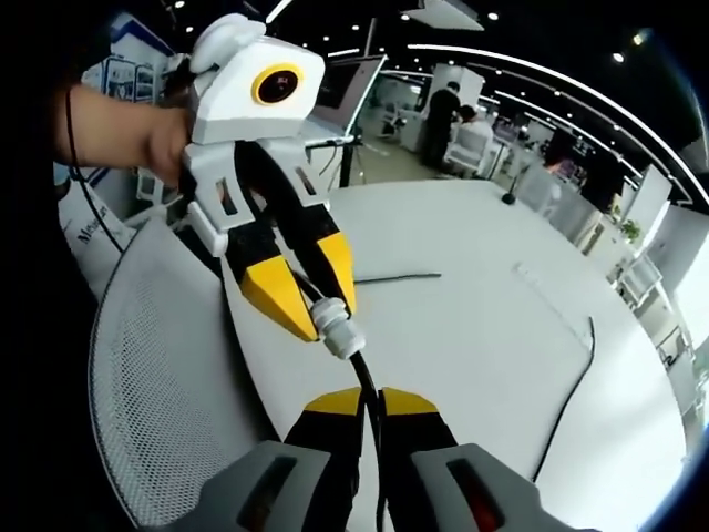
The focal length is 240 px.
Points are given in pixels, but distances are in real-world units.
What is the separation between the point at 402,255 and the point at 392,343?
0.194 meters

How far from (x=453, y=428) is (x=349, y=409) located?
0.235 m

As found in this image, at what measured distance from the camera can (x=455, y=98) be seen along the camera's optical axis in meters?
2.349

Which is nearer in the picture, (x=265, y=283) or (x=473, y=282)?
(x=265, y=283)

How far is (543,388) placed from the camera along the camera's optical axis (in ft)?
0.891

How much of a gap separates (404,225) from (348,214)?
0.132 meters

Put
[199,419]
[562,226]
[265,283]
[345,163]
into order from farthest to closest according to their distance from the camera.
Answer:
1. [562,226]
2. [345,163]
3. [199,419]
4. [265,283]

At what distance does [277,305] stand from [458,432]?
26.9 centimetres

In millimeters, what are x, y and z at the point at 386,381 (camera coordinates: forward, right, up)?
(270, 27, -132)

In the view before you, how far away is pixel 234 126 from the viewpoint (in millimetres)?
97

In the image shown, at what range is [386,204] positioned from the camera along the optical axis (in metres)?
0.587

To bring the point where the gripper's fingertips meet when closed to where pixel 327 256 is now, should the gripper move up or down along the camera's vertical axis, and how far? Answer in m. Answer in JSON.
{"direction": "up", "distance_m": 0.072}

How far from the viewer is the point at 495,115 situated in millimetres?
3474

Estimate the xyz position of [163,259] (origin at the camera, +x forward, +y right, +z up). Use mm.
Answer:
(212, -251, 19)

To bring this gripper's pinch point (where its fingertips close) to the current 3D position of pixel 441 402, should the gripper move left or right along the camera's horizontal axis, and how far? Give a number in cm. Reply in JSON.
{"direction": "right", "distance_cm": 9.3}

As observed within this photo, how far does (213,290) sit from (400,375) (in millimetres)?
301

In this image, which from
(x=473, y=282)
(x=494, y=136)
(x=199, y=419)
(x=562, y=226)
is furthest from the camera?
(x=494, y=136)

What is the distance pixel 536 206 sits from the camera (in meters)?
0.924

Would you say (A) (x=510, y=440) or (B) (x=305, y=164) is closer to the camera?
(B) (x=305, y=164)

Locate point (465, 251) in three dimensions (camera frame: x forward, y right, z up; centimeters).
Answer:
(50.0, 23.1, 5.5)

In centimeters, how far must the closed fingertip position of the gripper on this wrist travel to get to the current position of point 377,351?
17.8

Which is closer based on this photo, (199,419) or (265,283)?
(265,283)

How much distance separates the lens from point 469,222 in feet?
1.996

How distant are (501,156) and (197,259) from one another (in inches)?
161.03

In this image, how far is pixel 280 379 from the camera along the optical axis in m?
0.250

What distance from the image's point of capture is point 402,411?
7.9 cm

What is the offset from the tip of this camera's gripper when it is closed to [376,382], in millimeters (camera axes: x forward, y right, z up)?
(142, 10, -70)
